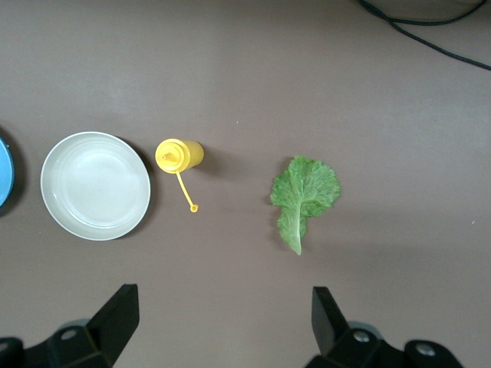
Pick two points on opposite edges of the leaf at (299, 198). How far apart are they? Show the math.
Physical size ~ 14.1 cm
Edge pixels: (279, 228), (323, 163)
Apparent size = sqrt((323 - 279)**2 + (228 - 163)**2) = 78 px
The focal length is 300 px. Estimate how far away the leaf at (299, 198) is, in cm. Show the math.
Distance from the camera = focal length * physical size / apparent size = 300 * 14.1 / 78 = 54.2 cm
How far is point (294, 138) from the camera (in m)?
0.538
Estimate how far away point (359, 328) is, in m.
0.109
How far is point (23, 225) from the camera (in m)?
0.567
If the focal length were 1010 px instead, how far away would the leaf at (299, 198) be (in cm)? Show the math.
Distance from the camera = focal length * physical size / apparent size = 1010 * 14.1 / 78 = 182.6 cm
